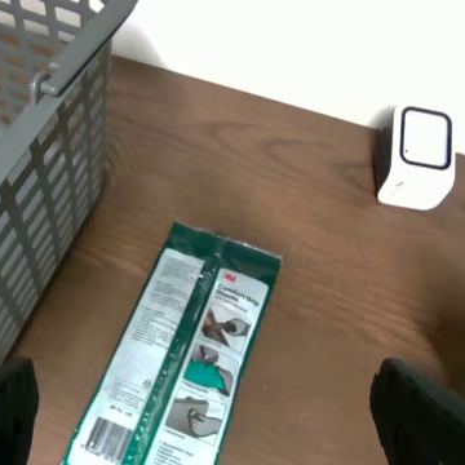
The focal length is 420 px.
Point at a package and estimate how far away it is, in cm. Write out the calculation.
Location: (160, 411)
Edge pixels: (119, 342), (239, 380)
Size in pixels = √((239 − 119)² + (380 − 342)²) = 126 px
True size ≈ 13.0 cm
Distance = focal length × true size ÷ size in pixels = 420 × 13.0 ÷ 126 = 43.3 cm
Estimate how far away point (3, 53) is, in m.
0.442
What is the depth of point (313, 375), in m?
0.457
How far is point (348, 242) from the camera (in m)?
0.547
